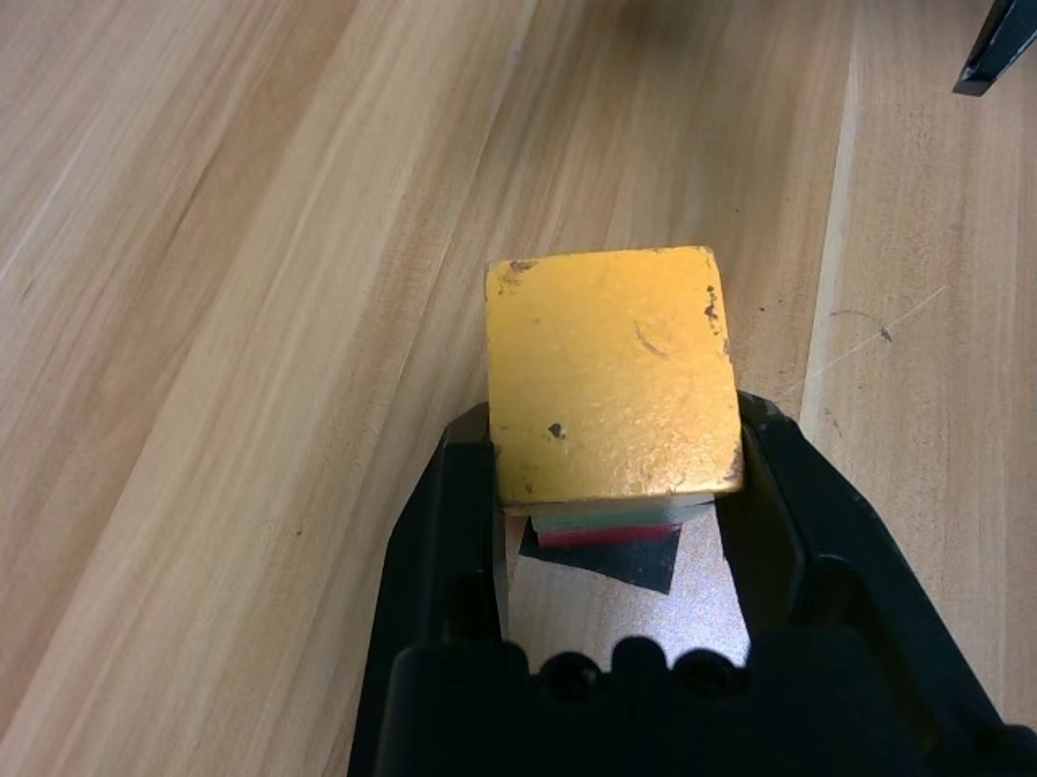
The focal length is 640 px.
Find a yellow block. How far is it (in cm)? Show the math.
Pixel: (613, 376)
Edges: (490, 401), (735, 379)
Span in the image = sqrt((735 - 490)^2 + (401 - 379)^2) = 246 px
True span: about 4.1 cm
Distance from the camera = focal length * true span / span in the image = 640 * 4.1 / 246 = 10.7 cm
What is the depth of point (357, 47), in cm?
27.4
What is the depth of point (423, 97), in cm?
26.5
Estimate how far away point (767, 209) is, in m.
0.24
